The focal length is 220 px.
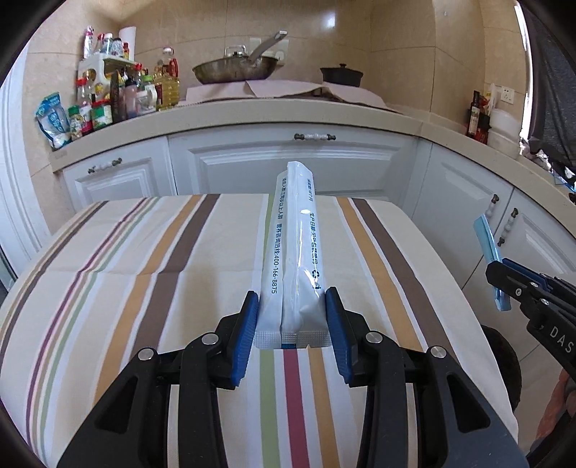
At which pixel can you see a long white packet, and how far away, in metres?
(294, 244), 0.128 metres

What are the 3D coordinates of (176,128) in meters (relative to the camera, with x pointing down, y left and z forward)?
(-0.276, 0.278, 0.434)

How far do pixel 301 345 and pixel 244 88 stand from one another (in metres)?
0.707

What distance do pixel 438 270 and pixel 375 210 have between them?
0.553ft

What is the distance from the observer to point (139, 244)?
0.276 m

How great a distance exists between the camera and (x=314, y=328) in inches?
4.24

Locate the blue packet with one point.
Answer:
(489,248)

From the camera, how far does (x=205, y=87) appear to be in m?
0.539

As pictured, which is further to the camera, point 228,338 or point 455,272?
point 455,272

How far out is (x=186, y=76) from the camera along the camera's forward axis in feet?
2.395

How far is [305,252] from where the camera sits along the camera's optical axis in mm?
127

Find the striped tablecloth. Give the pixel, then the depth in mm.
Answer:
(144,273), 231 mm

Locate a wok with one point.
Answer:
[233,68]

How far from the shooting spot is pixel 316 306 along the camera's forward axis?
0.112 meters

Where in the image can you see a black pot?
[342, 76]

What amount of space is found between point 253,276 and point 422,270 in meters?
0.218

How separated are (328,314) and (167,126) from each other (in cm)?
55.0

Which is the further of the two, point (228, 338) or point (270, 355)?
point (270, 355)

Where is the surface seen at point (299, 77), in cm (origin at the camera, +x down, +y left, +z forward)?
(-81.8, -4.2, 87.6)

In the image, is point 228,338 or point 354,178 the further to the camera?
point 354,178

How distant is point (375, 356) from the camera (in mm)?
68

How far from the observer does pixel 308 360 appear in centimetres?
16.5
